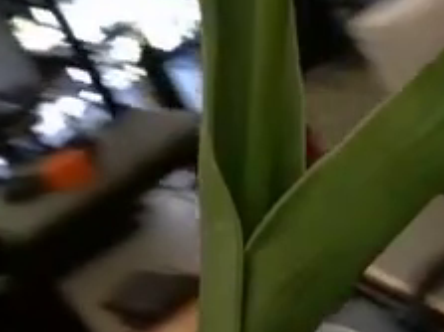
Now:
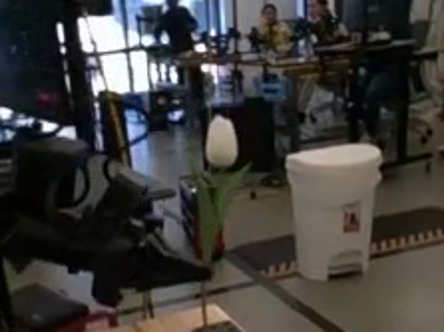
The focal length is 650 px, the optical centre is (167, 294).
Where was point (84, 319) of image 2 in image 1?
[198, 288]
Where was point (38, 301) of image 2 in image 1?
[140, 289]
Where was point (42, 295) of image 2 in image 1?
[142, 281]
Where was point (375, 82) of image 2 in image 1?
out of view
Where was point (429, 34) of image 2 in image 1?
out of view
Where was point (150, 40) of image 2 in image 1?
out of view
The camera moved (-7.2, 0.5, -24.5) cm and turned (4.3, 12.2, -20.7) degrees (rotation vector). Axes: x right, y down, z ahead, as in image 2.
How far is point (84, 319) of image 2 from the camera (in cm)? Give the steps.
Same point in image 1: (198, 288)
Lens distortion: small
Corrected for the turn = (198, 288) rotated by (-4.3, -12.2, 20.7) degrees = (53, 323)
Shift in x = 53 − 84 = -31 px
Pixels from centre = 53 − 167 = -114 px
Depth = (focal length × move right − pixels from centre × move ahead) / shift = (650 × (-7.2) − (-114) × (-24.5)) / (-31) = (-4680 − 2793) / (-31) = -7473 / (-31) = 241.1 cm
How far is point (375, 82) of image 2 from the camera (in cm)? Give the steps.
Same point in image 1: out of view, so can't triangulate
Estimated depth ≈ 474.6 cm
